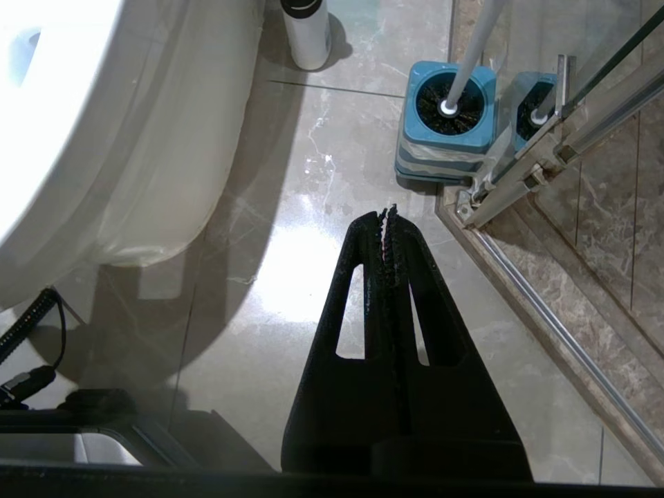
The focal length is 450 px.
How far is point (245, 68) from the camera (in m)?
0.663
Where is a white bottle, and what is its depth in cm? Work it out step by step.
Position in the image: (309, 33)
Endpoints: (288, 36), (329, 30)
Size in pixels = √((329 − 288)² + (36 − 30)²) = 41 px
Actual size ≈ 5.8 cm
Depth = focal length × actual size / size in pixels = 450 × 5.8 / 41 = 63.7 cm
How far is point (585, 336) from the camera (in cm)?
59.0
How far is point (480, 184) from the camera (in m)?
0.572
